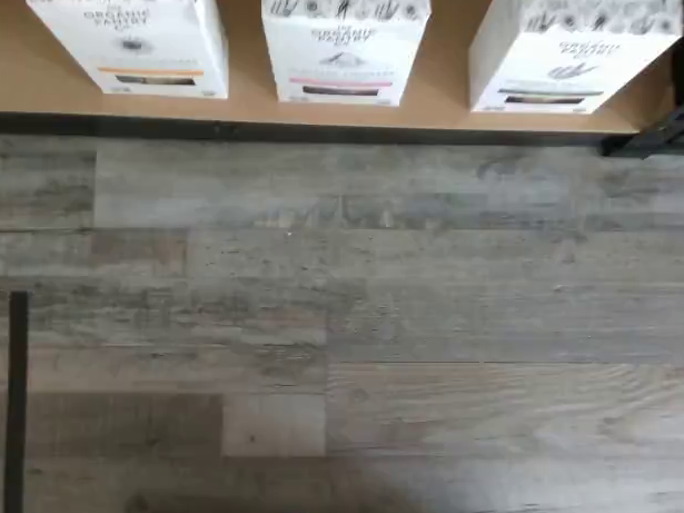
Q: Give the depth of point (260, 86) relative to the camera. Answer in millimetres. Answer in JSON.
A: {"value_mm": 668}
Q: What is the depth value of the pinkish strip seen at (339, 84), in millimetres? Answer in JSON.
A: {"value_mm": 605}
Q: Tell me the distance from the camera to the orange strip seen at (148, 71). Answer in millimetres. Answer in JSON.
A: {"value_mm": 601}
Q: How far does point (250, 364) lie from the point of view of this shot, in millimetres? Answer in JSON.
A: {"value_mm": 697}
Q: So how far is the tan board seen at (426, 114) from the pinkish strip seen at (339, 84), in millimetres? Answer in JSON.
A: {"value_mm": 109}
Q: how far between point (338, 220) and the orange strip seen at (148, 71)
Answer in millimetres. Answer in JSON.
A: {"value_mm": 242}
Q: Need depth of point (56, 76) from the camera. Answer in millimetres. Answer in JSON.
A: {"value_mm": 660}
